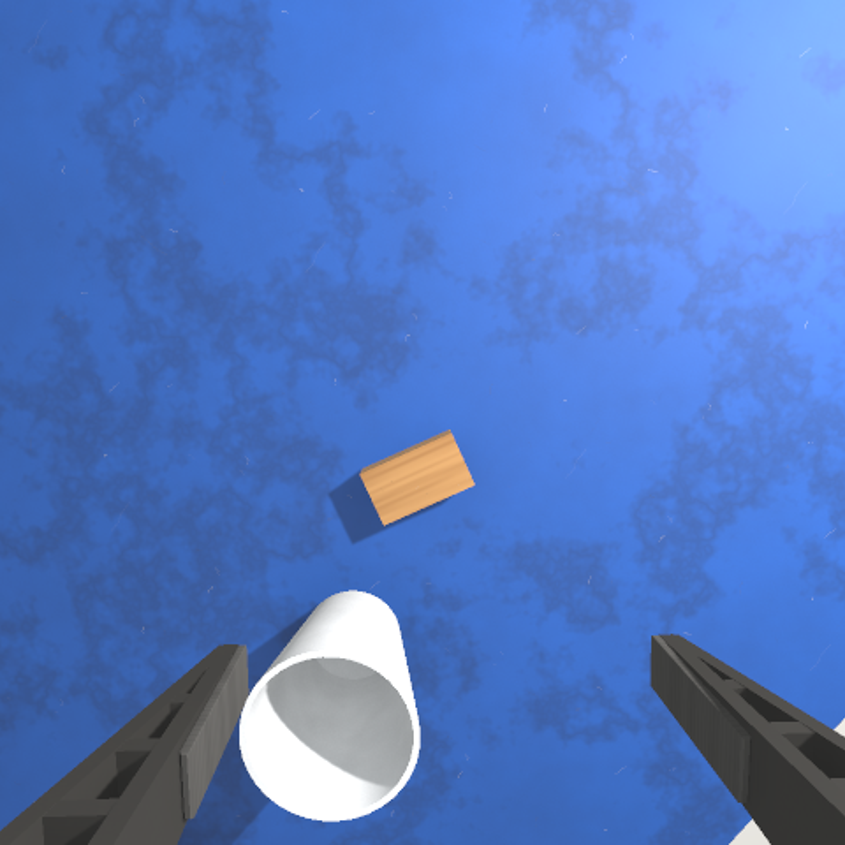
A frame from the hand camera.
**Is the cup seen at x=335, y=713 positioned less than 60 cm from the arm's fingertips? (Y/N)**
Y

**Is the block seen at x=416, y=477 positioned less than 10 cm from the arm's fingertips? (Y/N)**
N

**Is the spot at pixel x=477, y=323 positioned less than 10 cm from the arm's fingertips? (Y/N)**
N

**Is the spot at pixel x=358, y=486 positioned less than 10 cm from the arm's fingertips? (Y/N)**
N

